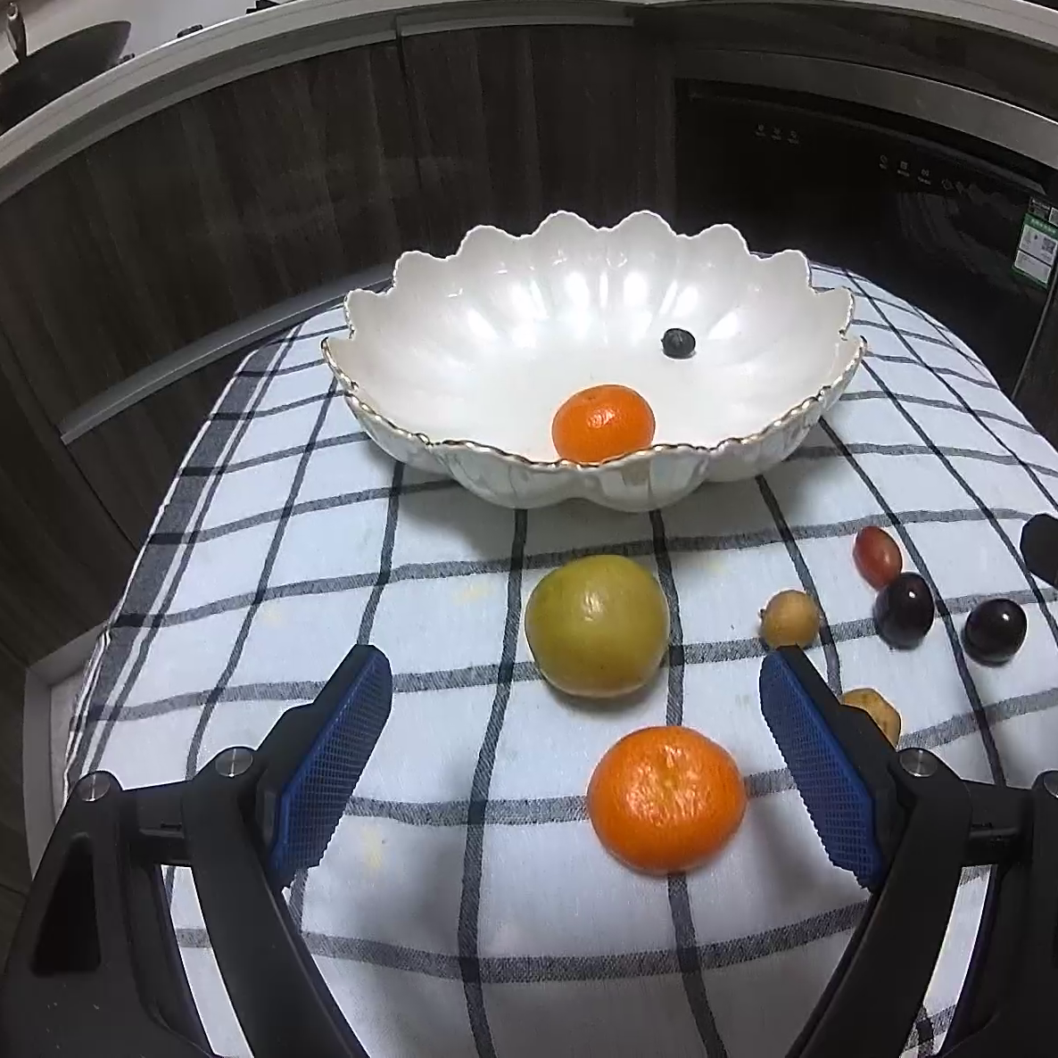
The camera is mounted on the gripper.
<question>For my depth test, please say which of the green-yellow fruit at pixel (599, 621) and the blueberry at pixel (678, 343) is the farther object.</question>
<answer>the blueberry</answer>
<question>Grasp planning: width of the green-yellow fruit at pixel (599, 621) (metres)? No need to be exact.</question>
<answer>0.05 m</answer>
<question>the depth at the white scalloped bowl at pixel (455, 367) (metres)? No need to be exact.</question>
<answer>0.33 m</answer>
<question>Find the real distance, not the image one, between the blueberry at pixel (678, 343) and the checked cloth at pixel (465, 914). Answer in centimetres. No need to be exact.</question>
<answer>31 cm</answer>
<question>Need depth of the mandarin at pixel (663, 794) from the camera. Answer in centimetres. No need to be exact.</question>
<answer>13 cm</answer>
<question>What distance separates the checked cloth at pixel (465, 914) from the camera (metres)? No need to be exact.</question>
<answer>0.13 m</answer>
